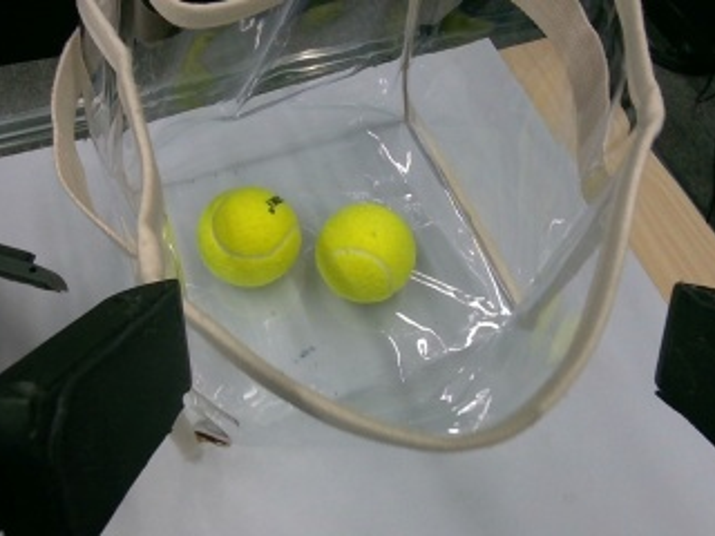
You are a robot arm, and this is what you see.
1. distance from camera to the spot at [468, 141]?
41.4 centimetres.
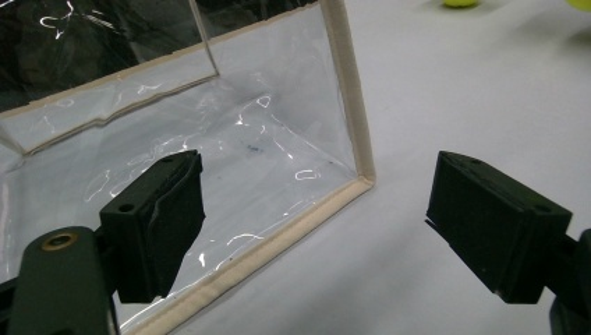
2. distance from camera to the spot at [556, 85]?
24.2 centimetres.
